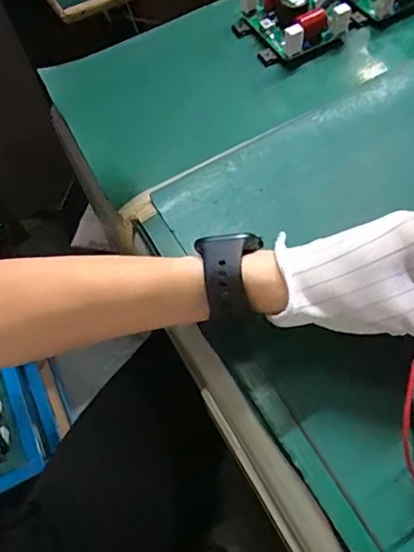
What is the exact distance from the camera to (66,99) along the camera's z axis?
1.584 feet

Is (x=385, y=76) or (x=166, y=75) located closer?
(x=385, y=76)

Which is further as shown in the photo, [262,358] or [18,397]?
[18,397]

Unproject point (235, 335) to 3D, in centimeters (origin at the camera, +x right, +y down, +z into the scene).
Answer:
(2.0, 4.0, 35.7)

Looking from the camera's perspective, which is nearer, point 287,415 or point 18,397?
point 287,415

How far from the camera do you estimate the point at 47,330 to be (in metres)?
0.321

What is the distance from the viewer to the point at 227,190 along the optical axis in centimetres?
41.2

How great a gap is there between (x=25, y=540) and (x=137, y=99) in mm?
447

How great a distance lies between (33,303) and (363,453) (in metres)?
0.217

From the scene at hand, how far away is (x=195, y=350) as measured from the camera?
375 mm

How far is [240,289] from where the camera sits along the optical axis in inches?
11.84

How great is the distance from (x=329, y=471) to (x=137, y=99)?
0.365 m

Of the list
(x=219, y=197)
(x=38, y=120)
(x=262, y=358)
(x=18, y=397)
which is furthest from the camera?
(x=38, y=120)

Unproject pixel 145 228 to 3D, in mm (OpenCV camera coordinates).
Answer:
(-48, -38, 409)

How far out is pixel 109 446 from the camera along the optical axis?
572 mm

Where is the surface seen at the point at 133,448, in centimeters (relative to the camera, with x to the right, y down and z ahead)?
(-7.9, 18.5, 57.4)

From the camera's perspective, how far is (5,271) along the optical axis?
0.317m

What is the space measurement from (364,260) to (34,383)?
0.857 meters

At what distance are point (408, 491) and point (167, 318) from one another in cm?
17.5

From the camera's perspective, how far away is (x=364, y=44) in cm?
47.7

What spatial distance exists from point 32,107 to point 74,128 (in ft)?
1.504

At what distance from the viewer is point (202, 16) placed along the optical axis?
1.622ft

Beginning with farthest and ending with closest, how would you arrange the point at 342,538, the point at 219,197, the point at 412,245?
the point at 219,197 > the point at 342,538 > the point at 412,245
